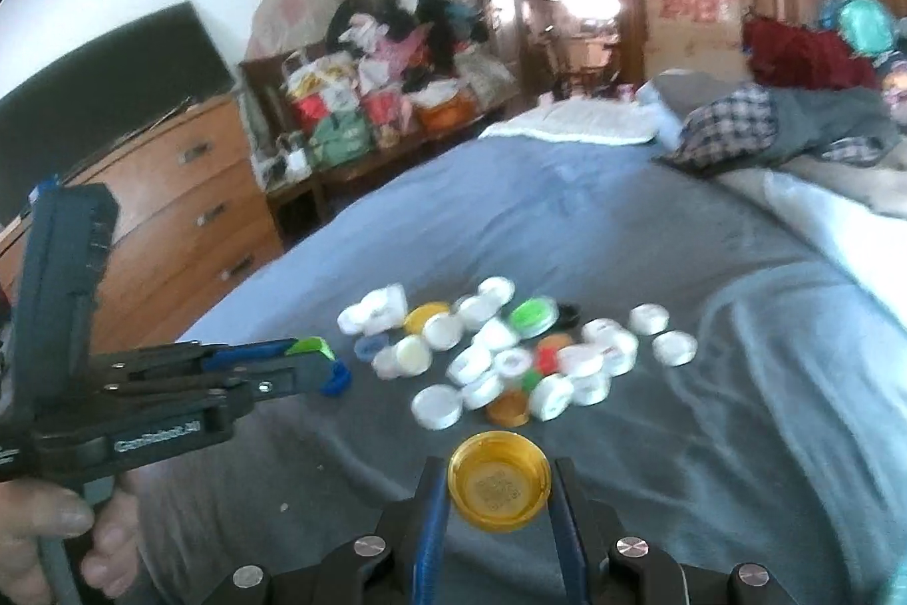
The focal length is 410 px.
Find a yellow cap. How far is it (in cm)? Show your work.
Location: (500, 480)
Edges: (499, 430), (499, 532)
Size in pixels = 532 - 430 = 102 px
True size: about 2.8 cm
Depth = focal length * true size / size in pixels = 410 * 2.8 / 102 = 11.3 cm
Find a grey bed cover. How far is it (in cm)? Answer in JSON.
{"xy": [734, 436], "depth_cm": 25.0}
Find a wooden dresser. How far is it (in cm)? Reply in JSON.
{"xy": [182, 216], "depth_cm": 78.3}
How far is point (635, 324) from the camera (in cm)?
34.5
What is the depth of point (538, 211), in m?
0.53
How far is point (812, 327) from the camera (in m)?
0.33
